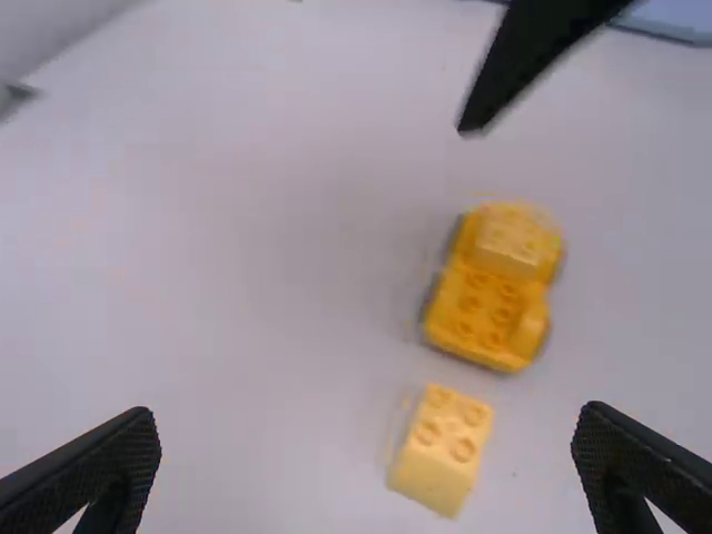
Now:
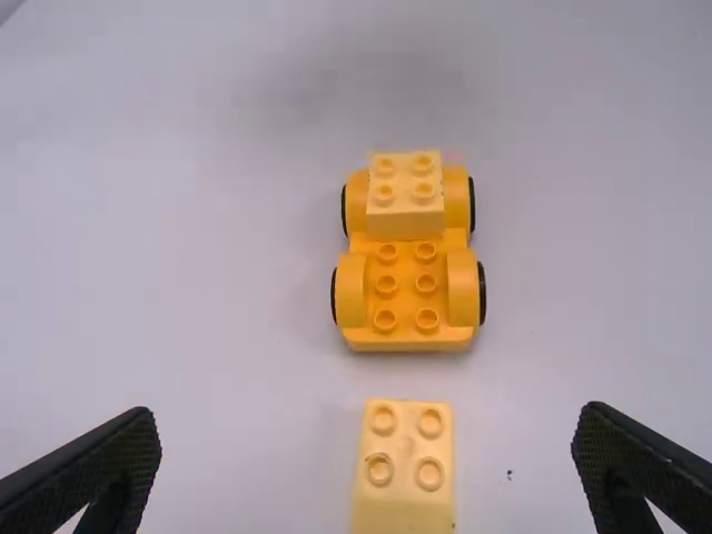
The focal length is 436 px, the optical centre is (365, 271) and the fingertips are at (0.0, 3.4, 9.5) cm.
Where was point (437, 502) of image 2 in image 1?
[463, 471]
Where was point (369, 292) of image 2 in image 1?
[457, 304]
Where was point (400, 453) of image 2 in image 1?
[446, 427]
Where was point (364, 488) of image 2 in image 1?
[412, 442]
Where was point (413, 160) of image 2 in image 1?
[529, 221]
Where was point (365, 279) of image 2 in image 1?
[458, 293]
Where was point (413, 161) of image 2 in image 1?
[528, 222]
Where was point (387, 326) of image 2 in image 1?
[465, 335]
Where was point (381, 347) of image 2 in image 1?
[452, 348]
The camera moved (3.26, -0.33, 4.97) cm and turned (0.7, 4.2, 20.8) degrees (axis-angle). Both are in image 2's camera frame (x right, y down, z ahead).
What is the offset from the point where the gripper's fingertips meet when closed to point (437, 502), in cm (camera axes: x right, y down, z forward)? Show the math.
Same point in image 1: (463, 471)
Lens distortion: small
Without the rotation = (463, 471) rotated by (-0.7, -4.2, -20.8) degrees = (495, 432)
Shift in y = 432 - 502 = -70 px
Pixels from centre = 432 - 271 = 161 px
Depth = (focal length · move down - pixels from centre · move ahead) / shift = (436 · (-0.33) - 161 · 4.97) / (-70) = (-143.88 - 800.17) / (-70) = -944.05 / (-70) = 13.5 cm
Right of the camera = (x - centre x) · depth / focal length = (437 - 365) · 13.5 / 436 = 2.2 cm
Down from the camera = (y - centre y) · depth / focal length = (502 - 271) · 13.5 / 436 = 7.2 cm
Offset = (right, down, depth) - fingertips = (2.2, 7.2, 13.5) - (0.0, 3.4, 9.5) = (2.2, 3.8, 4.0) cm
Would the fingertips close on that exact spot? no
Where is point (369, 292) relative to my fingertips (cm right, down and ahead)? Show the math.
Same point in image 1: (457, 304)
Lens distortion: small
Without the rotation = (457, 304) rotated by (-0.7, -4.2, -20.8) degrees = (431, 280)
Shift in x = 431 - 369 = 62 px
Pixels from centre = 431 - 365 = 66 px
Depth = (focal length · move right - pixels from centre · move ahead) / shift = (436 · 3.26 - 66 · 4.97) / 62 = (1421.36 - 328.02) / 62 = 1093.34 / 62 = 17.6 cm
Right of the camera = (x - centre x) · depth / focal length = (369 - 365) · 17.6 / 436 = 0.2 cm
Down from the camera = (y - centre y) · depth / focal length = (292 - 271) · 17.6 / 436 = 0.8 cm
Offset = (right, down, depth) - fingertips = (0.2, 0.8, 17.6) - (0.0, 3.4, 9.5) = (0.2, -2.6, 8.1) cm
Would the fingertips close on that exact spot? no
